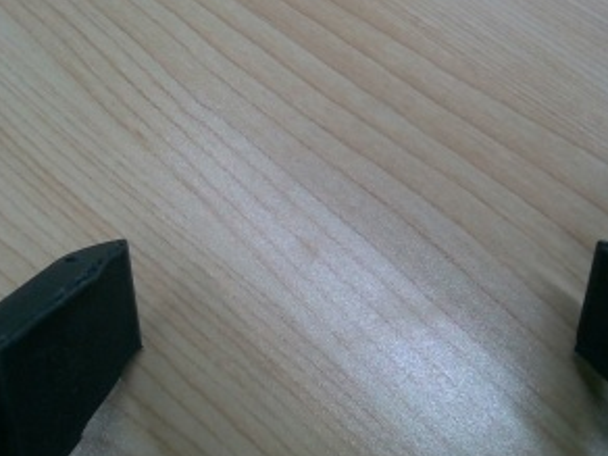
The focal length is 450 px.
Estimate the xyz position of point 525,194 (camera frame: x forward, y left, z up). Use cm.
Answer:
(11.1, -5.5, 0.8)

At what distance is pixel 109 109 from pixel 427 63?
0.299ft

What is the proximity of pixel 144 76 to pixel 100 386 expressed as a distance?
0.298 feet

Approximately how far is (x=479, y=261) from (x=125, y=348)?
0.077 m

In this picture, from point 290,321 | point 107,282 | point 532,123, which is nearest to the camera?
point 107,282

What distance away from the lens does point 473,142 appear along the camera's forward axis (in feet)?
0.387

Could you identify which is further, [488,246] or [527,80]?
[527,80]

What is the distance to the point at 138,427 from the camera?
8.9cm

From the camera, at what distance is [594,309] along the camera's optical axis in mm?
78

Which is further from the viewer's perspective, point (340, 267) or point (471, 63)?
point (471, 63)

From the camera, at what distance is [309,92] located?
5.00 inches

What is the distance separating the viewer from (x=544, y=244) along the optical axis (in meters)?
0.105

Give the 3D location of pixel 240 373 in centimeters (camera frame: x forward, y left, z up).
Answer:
(9.4, 1.3, -3.0)

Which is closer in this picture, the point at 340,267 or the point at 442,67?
the point at 340,267

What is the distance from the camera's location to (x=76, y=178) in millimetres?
116

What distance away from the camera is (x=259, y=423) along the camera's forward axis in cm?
8.9

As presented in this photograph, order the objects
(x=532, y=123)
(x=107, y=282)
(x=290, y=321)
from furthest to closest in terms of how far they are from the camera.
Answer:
(x=532, y=123), (x=290, y=321), (x=107, y=282)

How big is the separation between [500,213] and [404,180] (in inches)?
0.96

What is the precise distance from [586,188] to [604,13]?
0.224 ft

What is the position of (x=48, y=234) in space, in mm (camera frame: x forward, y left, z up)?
(109, 61, -1)

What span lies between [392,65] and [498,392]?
91 millimetres

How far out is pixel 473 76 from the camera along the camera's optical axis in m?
0.128

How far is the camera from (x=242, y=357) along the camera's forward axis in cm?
9.5
